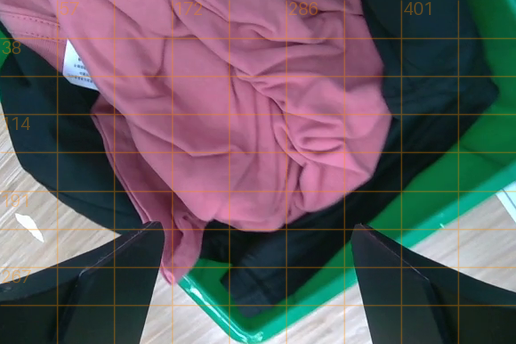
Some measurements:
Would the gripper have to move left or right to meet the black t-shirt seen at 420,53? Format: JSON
{"value": "right"}
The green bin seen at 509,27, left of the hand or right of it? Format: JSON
{"value": "right"}
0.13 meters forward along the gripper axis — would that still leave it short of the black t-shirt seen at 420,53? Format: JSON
{"value": false}
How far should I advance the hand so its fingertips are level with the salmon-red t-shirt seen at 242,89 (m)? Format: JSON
{"value_m": 0.098}
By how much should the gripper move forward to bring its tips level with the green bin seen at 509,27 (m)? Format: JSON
{"value_m": 0.096}
